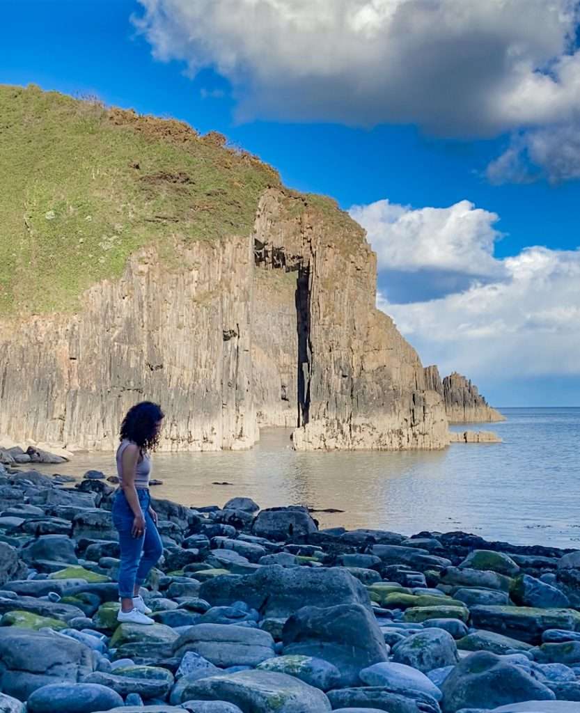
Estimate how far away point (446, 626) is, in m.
7.098
